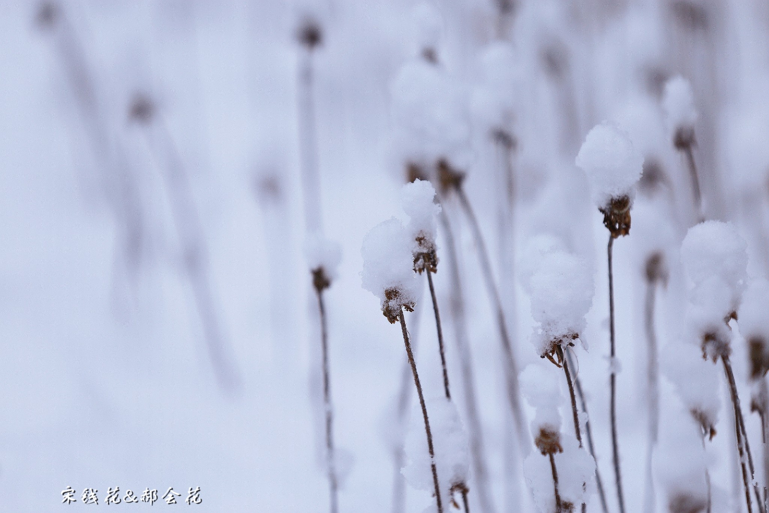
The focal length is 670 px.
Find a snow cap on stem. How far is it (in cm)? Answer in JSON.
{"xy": [557, 296], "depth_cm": 21.8}
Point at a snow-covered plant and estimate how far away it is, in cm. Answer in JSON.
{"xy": [682, 127], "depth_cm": 29.7}
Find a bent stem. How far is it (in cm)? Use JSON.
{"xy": [500, 318], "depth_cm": 32.1}
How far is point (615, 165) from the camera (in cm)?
22.7
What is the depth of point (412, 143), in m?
0.33
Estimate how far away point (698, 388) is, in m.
0.24
